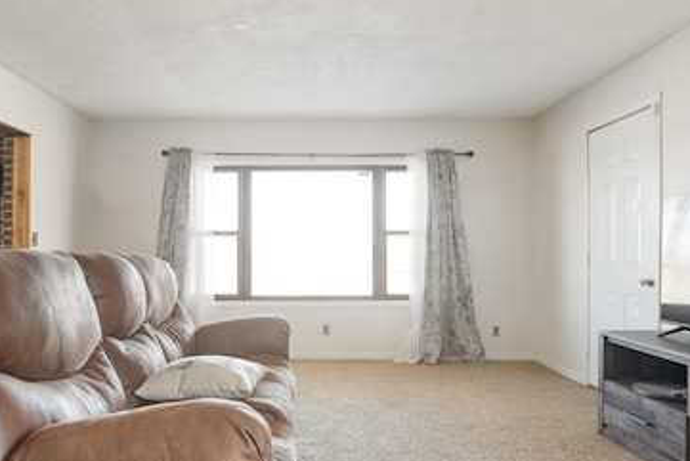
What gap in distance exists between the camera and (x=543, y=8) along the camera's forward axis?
11.6 feet

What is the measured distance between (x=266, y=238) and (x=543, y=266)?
2.55 metres

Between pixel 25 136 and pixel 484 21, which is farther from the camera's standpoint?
pixel 25 136

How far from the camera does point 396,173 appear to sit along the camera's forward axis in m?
6.37

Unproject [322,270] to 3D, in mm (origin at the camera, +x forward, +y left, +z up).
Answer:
(6305, 232, -387)

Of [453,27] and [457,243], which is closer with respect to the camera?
[453,27]

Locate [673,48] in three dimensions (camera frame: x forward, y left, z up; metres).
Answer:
(4.00, -1.89, 1.05)

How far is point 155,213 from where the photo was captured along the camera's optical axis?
19.9 feet

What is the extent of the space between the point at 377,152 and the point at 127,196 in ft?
7.88

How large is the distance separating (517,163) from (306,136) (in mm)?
1984

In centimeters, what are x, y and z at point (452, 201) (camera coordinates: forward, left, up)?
(612, -97, 26)

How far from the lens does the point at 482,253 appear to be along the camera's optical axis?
6.26 meters

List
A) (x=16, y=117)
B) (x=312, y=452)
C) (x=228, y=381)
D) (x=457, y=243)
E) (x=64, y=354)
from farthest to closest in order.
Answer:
1. (x=457, y=243)
2. (x=16, y=117)
3. (x=312, y=452)
4. (x=228, y=381)
5. (x=64, y=354)

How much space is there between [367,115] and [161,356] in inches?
155

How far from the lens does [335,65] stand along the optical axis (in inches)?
176

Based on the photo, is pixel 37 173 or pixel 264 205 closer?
pixel 37 173

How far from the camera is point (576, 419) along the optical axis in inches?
158

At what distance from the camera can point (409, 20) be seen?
3.64m

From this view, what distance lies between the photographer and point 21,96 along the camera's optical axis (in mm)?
4628

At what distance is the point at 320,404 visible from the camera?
14.0ft

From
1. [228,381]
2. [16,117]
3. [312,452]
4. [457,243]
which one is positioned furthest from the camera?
[457,243]

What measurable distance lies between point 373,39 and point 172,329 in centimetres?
210

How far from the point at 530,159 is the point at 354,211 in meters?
1.71
